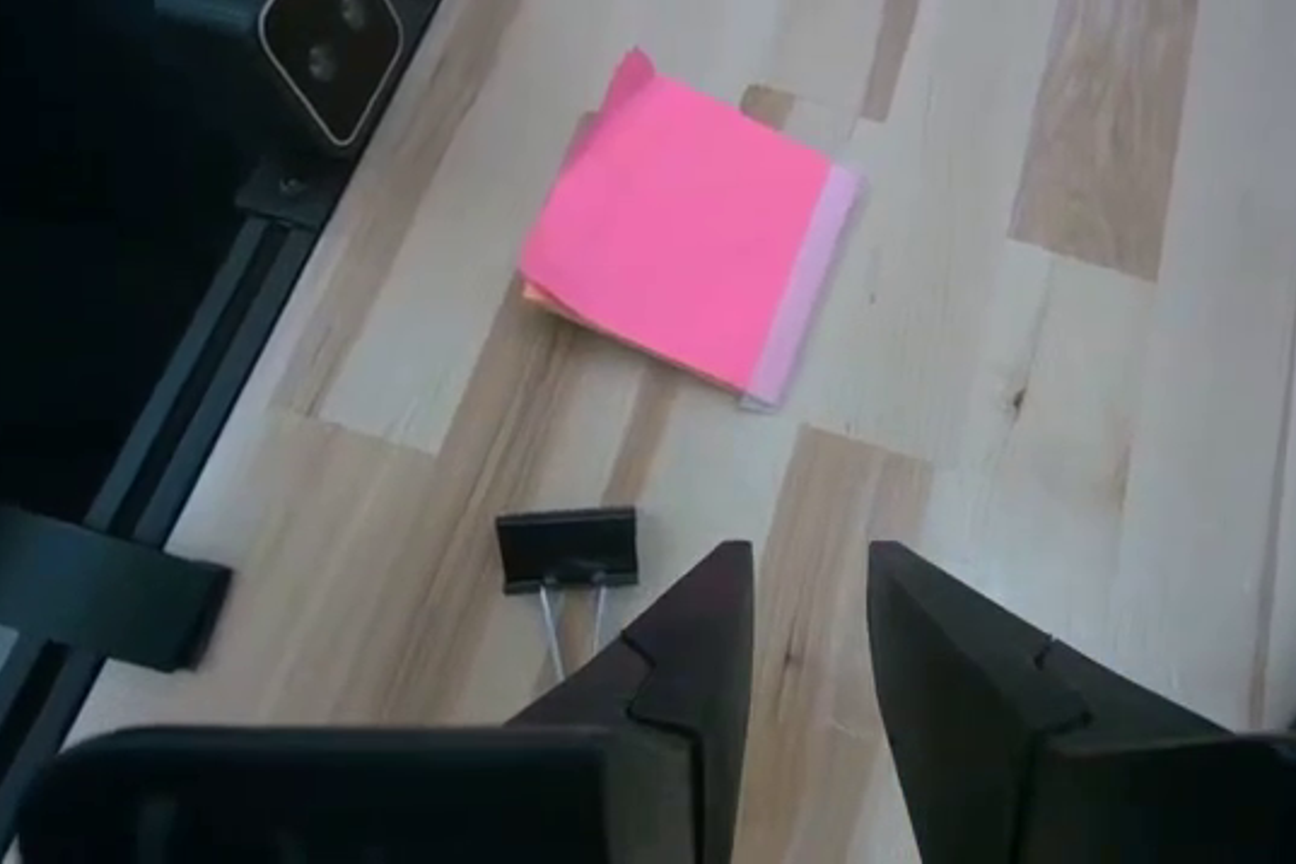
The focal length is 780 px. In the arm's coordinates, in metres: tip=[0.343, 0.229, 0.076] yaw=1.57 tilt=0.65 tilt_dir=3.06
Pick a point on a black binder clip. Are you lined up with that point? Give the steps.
Black binder clip: pixel (565, 556)
Where the gripper would land, going straight down: (756, 611)
Offset right in the picture ≈ -0.047 m
Offset up in the picture ≈ 0.012 m
Picture right, in the arm's axes = (cos(yaw), sin(yaw)) = (cos(1.57), sin(1.57)) = (0.001, 1.000)
Picture up, in the arm's axes = (-sin(yaw), cos(yaw)) = (-1.000, 0.001)
Move = offset right * picture right + offset up * picture up = -0.047 * (0.001, 1.000) + 0.012 * (-1.000, 0.001) = (-0.012, -0.047) m
New position = tip + move = (0.343, 0.229) + (-0.012, -0.047) = (0.331, 0.182) m
Distance to move = sqrt((-0.012)^2 + (-0.047)^2) = 0.049 m
Lined up (within 0.02 m)? 0.049 >= 0.02, so no
